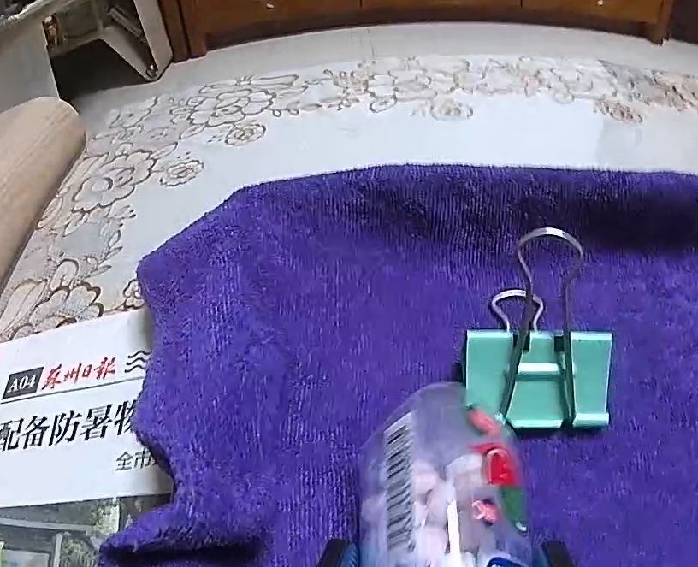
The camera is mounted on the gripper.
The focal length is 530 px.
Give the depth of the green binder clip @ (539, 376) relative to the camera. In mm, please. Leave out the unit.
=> 131
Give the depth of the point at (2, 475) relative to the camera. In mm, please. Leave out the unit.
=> 151
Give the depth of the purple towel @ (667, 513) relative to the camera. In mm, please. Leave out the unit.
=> 110
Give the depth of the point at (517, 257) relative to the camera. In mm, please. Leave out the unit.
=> 176
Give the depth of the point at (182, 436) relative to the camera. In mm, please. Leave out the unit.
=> 104
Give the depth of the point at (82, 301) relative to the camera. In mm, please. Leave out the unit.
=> 208
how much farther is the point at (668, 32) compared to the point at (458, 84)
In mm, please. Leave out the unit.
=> 1396
